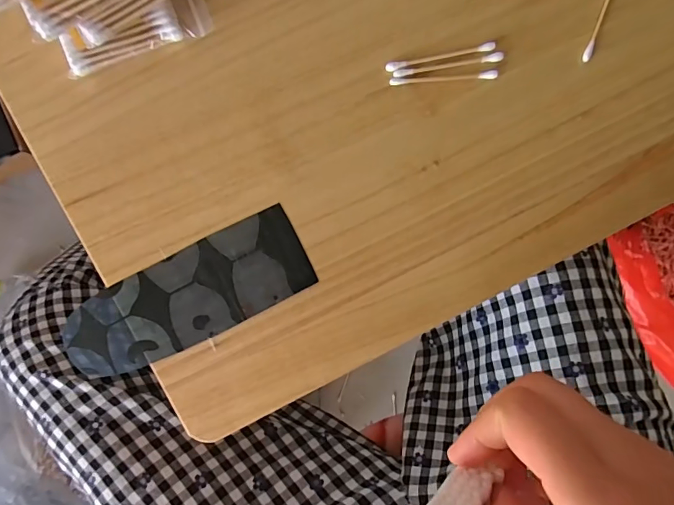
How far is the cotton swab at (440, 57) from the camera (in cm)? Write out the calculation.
Endpoints: (385, 69), (496, 46)
Actual span ≈ 7.4 cm
Span in the image = √((496 - 385)² + (69 - 46)²) = 113 px
Focal length ≈ 440 px
Distance = focal length · actual span / span in the image = 440 · 7.4 / 113 = 28.8 cm
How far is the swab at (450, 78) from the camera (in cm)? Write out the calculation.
Endpoints: (388, 81), (499, 74)
Actual span ≈ 7.3 cm
Span in the image = √((499 - 388)² + (81 - 74)²) = 111 px
Distance = focal length · actual span / span in the image = 440 · 7.3 / 111 = 28.9 cm
